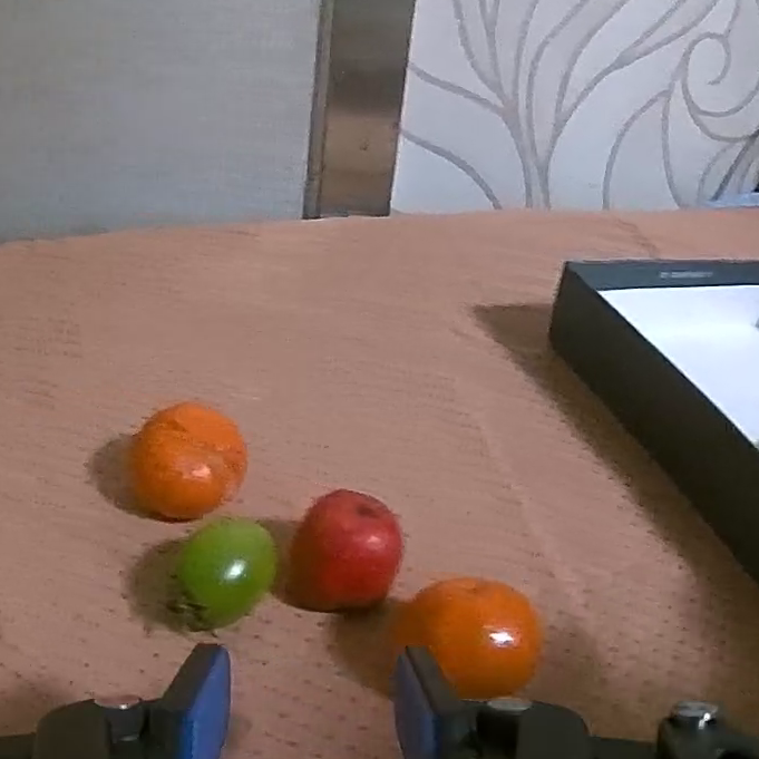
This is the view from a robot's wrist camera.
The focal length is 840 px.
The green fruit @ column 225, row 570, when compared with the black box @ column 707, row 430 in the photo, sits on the left.
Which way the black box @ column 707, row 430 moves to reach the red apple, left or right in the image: left.
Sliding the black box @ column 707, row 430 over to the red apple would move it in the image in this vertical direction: down.
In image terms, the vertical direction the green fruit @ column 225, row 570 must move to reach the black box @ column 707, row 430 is up.
